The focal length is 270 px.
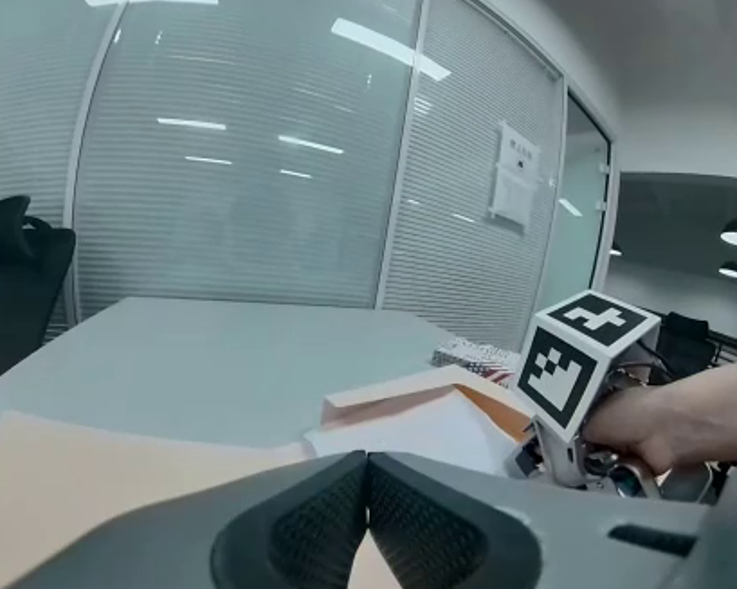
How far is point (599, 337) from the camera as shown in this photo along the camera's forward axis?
135 mm

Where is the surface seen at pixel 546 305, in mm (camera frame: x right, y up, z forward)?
(1184, -52, 1633)

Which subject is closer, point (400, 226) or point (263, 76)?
point (263, 76)

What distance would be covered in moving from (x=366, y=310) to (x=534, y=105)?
1.515 metres

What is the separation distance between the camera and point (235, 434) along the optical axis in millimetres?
247

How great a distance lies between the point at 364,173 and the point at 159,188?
0.675 m

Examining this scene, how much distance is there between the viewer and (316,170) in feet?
2.877

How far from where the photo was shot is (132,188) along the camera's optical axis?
647 mm

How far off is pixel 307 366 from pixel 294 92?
883 millimetres

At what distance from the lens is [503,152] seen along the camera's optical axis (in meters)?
1.212

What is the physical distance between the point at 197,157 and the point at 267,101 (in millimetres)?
286

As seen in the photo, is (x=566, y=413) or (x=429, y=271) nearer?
(x=566, y=413)

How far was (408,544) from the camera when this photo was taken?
0.070 meters

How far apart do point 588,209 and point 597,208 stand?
19.8 centimetres

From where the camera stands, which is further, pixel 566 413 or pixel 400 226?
pixel 400 226

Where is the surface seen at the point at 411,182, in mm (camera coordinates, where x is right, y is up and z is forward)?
(168, 439, 1033)

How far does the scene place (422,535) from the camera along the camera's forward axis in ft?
0.214

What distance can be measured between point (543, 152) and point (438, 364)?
1536 millimetres

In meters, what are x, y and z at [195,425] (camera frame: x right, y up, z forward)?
(-0.190, -0.141, 0.245)

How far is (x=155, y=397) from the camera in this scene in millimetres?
274

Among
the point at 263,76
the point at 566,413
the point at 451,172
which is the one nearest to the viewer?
the point at 566,413

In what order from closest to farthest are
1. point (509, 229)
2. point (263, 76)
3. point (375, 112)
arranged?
1. point (263, 76)
2. point (375, 112)
3. point (509, 229)

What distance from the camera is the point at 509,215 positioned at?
129.6cm
